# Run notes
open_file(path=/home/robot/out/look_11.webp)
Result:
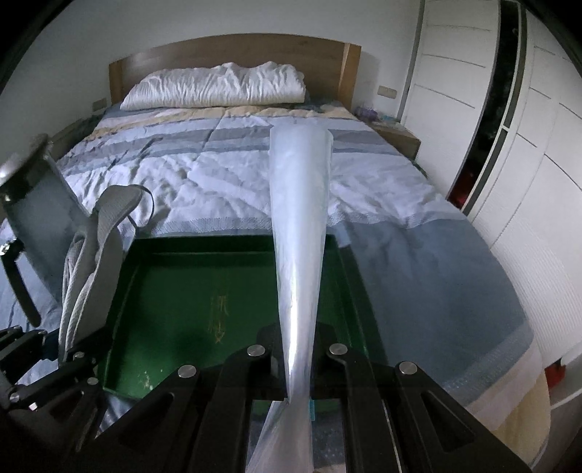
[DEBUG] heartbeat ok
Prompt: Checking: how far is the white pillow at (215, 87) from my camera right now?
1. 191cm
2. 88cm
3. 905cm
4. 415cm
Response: 2

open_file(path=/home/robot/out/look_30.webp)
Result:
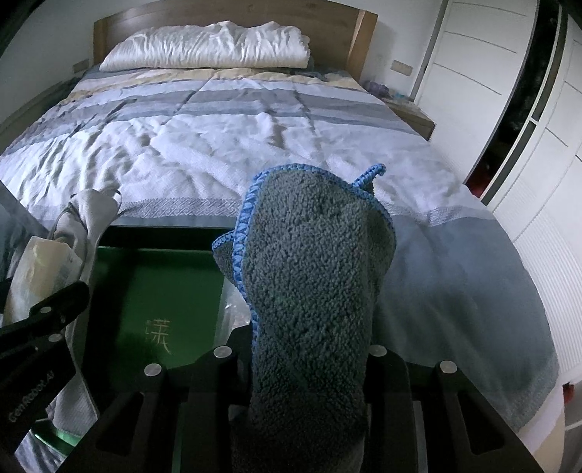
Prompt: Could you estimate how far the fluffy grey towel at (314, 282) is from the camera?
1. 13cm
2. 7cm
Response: 2

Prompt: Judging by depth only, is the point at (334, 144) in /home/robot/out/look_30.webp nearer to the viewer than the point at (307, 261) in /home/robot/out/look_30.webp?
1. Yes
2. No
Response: 2

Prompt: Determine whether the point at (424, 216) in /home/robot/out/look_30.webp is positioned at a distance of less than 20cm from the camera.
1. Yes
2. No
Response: 2

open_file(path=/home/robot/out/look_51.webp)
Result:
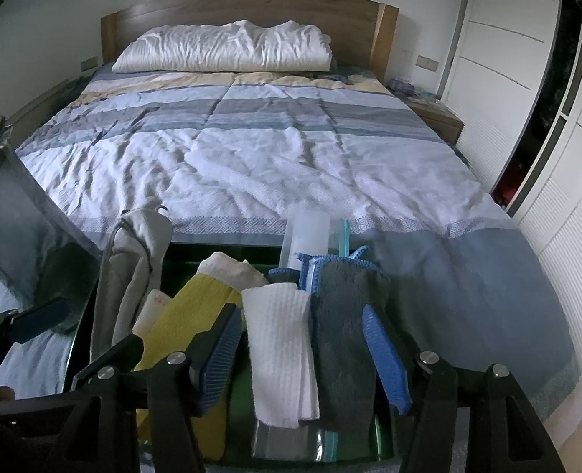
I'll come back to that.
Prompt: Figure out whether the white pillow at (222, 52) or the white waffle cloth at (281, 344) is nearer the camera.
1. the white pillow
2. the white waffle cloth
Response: 2

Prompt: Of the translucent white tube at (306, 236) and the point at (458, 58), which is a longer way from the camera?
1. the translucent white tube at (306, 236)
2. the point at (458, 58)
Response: 2

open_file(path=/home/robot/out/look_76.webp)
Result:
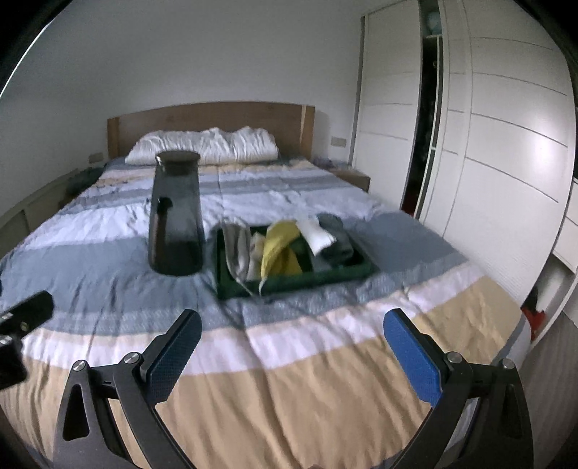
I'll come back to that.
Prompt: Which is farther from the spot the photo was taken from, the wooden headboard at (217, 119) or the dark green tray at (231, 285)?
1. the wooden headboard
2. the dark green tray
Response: 1

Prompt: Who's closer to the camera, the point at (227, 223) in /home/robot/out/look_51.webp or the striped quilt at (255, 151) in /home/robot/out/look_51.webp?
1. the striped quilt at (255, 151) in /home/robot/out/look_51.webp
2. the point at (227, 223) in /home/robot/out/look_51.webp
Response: 2

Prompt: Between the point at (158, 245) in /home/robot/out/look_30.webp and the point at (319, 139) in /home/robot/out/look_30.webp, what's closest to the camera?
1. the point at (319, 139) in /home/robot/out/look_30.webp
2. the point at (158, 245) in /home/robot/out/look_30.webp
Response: 2

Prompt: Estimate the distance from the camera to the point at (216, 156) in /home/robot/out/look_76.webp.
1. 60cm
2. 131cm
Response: 2

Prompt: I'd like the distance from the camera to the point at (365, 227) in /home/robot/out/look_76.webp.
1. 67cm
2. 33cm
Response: 1

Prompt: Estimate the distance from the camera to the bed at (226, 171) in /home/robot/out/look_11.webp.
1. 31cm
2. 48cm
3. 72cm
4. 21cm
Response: 2

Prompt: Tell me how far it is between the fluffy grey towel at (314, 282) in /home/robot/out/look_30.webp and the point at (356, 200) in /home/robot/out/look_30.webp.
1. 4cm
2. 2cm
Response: 1

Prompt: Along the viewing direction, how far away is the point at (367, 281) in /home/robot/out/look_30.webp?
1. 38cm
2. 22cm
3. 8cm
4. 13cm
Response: 3

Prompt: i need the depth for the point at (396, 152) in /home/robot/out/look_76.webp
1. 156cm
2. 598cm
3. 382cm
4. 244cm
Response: 1

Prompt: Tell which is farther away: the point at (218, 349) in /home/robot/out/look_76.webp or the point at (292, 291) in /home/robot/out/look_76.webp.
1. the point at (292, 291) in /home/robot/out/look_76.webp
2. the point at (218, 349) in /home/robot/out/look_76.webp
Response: 1

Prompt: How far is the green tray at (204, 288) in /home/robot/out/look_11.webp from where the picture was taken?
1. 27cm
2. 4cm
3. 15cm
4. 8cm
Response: 1

